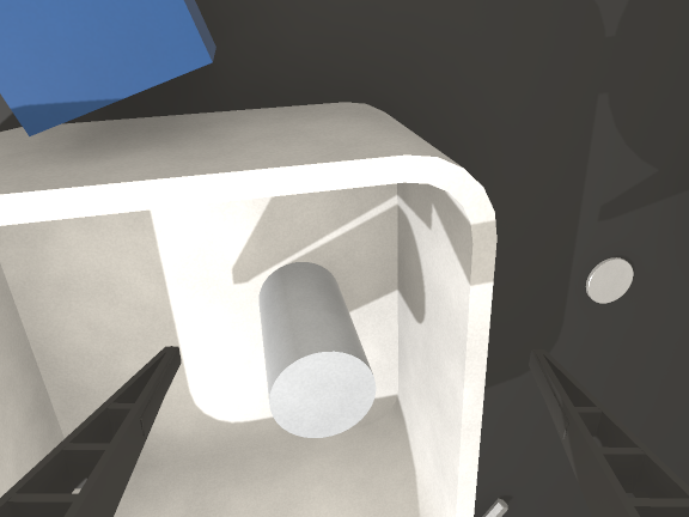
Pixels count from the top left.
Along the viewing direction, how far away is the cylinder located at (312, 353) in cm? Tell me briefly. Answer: Maybe 14.4 cm.
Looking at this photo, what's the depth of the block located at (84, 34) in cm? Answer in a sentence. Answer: Its depth is about 11.5 cm.
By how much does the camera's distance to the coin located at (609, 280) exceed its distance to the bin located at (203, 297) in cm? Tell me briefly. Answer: Looks like 3.5 cm.
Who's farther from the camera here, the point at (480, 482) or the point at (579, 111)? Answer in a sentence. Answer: It's the point at (480, 482).
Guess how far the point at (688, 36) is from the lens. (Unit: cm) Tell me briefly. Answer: 18.9 cm from the camera.
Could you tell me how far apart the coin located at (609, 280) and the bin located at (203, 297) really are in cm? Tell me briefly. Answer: 16.9 cm or so.
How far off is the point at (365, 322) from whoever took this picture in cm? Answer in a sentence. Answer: The camera is 21.1 cm from the point at (365, 322).
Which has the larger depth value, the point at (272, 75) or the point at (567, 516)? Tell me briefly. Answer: the point at (567, 516)
